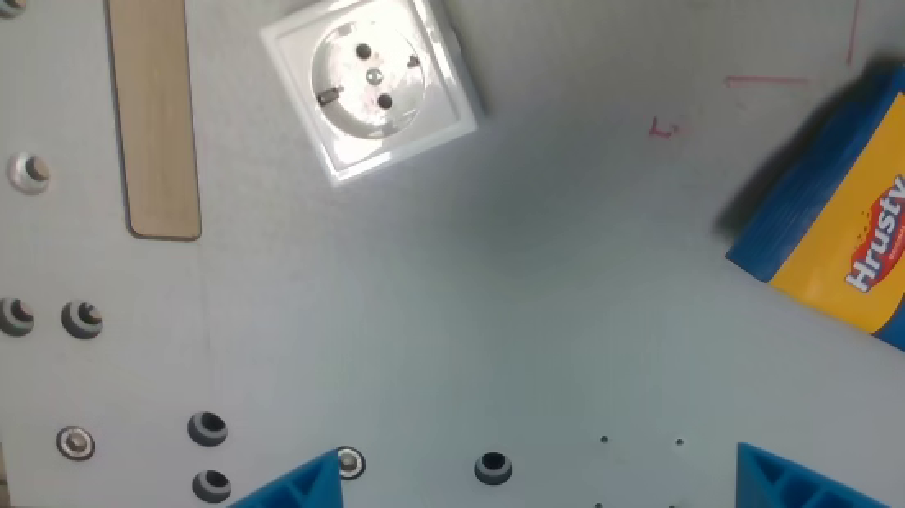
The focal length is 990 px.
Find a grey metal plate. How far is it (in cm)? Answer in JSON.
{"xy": [541, 308], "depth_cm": 56.6}
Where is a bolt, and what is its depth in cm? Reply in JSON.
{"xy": [492, 469], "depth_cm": 61.5}
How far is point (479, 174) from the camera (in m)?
0.530
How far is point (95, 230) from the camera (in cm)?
54.1
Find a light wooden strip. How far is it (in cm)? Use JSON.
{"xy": [159, 112], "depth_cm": 51.3}
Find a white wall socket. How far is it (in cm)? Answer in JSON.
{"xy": [372, 76], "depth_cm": 47.1}
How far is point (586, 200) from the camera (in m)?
0.539
